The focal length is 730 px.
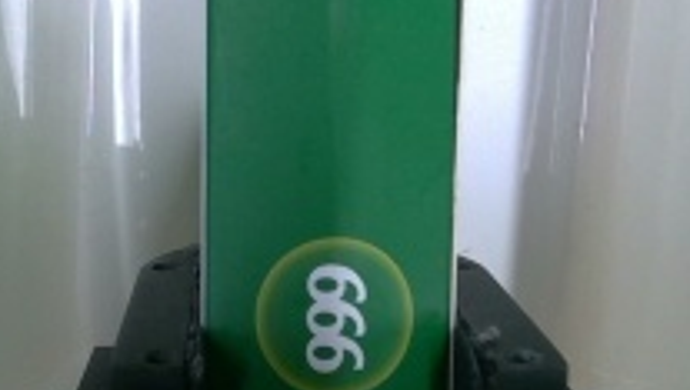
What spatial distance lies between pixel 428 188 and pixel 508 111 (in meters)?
0.15

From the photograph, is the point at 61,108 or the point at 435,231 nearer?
the point at 435,231

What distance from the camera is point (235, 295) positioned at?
8.1cm

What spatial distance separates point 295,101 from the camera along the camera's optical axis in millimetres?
82

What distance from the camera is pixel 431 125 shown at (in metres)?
0.08

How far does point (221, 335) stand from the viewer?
0.264 ft

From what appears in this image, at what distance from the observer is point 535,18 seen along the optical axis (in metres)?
0.23

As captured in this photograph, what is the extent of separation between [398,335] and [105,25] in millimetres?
167

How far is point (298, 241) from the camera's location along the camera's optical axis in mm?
81

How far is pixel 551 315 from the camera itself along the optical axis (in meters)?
0.23

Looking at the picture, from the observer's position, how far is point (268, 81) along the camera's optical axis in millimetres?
82

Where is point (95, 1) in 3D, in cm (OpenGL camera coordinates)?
(-7.4, 5.7, -21.3)

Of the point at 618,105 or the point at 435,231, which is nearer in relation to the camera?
the point at 435,231

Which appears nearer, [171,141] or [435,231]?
[435,231]

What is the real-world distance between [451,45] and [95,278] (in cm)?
16.2

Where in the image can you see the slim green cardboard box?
[335,205]

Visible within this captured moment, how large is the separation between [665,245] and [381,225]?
0.606ft

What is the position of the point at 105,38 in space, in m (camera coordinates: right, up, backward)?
(-0.072, 0.047, -0.214)
